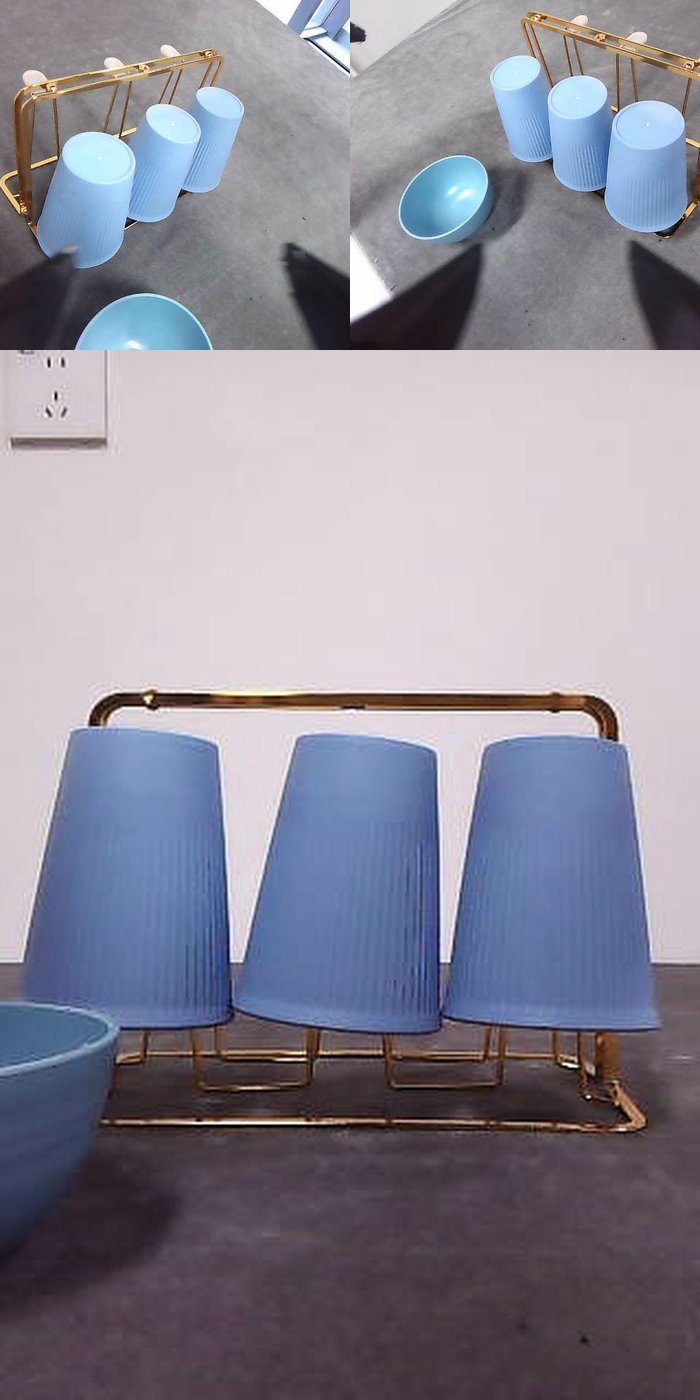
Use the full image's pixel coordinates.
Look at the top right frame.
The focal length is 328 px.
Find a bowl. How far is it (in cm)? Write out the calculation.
Location: (445, 198)
Opposite edges: (400, 198), (493, 198)
Apparent size = 493 - 400 = 93 px
Actual size ~ 11.8 cm
Distance from the camera = focal length * actual size / apparent size = 328 * 11.8 / 93 = 41.6 cm
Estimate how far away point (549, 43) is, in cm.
62.1
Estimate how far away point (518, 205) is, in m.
0.433
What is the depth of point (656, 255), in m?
0.347
